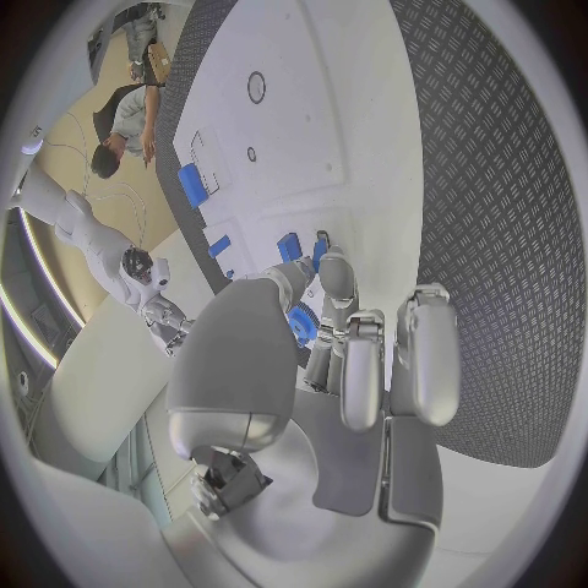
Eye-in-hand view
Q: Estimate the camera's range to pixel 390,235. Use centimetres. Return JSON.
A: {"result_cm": 10.4}
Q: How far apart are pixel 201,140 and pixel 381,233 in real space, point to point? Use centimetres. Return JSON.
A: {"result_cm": 21.1}
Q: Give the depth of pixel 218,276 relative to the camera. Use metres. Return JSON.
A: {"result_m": 0.480}
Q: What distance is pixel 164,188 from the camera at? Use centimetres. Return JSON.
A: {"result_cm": 42.5}
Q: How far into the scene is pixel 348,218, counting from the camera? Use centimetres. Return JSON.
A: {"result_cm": 11.7}
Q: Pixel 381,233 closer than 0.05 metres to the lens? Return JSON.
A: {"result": false}
